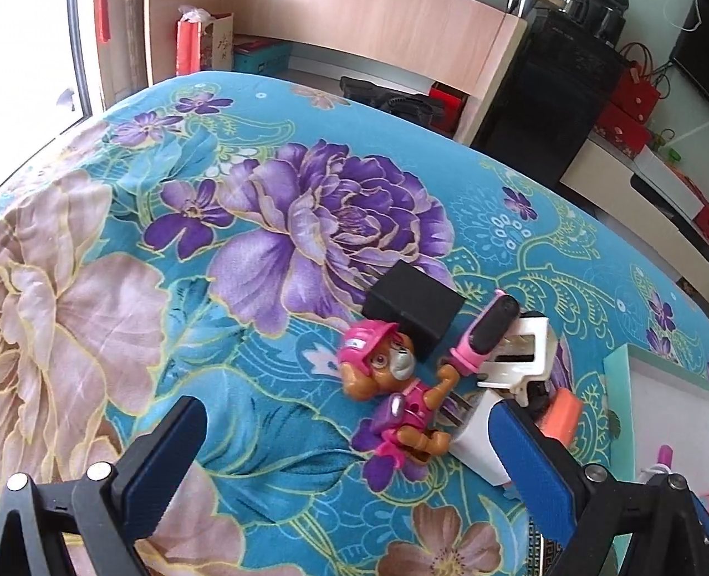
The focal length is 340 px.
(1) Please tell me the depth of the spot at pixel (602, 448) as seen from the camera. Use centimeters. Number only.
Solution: 18.8
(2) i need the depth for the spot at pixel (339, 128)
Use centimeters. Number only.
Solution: 33.6
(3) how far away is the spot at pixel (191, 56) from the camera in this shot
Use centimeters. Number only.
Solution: 94.3
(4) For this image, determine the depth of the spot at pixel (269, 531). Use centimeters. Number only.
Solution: 12.7
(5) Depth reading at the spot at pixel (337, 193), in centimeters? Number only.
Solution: 27.4
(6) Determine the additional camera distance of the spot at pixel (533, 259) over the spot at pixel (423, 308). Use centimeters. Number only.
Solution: 8.9
